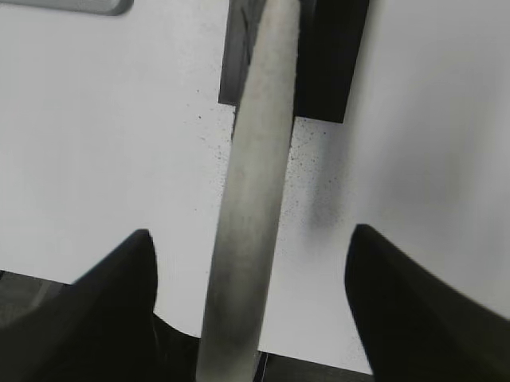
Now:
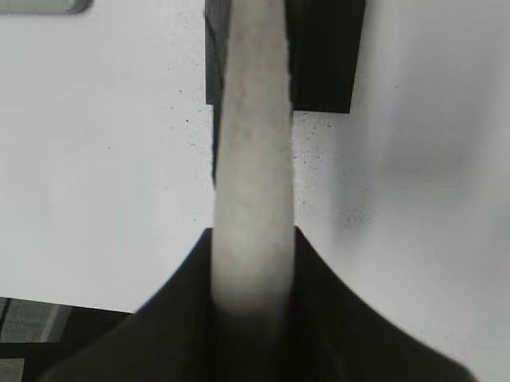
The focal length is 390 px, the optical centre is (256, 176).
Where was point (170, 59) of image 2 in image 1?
[192, 62]
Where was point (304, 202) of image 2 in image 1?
[297, 201]
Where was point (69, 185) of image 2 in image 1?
[85, 167]
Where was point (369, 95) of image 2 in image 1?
[361, 108]
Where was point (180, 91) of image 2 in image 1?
[197, 90]
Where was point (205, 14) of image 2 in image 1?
[226, 26]
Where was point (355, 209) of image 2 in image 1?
[342, 211]
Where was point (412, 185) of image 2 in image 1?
[394, 192]
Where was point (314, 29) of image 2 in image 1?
[318, 46]
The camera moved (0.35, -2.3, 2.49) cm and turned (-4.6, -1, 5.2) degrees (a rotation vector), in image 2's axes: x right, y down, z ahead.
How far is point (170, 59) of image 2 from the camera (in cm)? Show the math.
In image 1: (192, 62)
Lens distortion: small
Without the rotation = (192, 62) rotated by (4.6, 1, -5.2) degrees = (186, 34)
Shift in y = 34 - 59 = -25 px
Pixels from centre = 34 - 176 = -142 px
Depth = (focal length × move down - pixels from centre × move ahead) / shift = (390 × (-2.3) - (-142) × 2.49) / (-25) = (-897 - (-353.58)) / (-25) = -543.42 / (-25) = 21.7 cm
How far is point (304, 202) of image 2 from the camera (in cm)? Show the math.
In image 1: (297, 201)
Lens distortion: small
Without the rotation = (297, 201) rotated by (4.6, 1, -5.2) degrees = (305, 166)
Shift in y = 166 - 202 = -36 px
Pixels from centre = 166 - 176 = -10 px
Depth = (focal length × move down - pixels from centre × move ahead) / shift = (390 × (-2.3) - (-10) × 2.49) / (-36) = (-897 - (-24.9)) / (-36) = -872.1 / (-36) = 24.2 cm
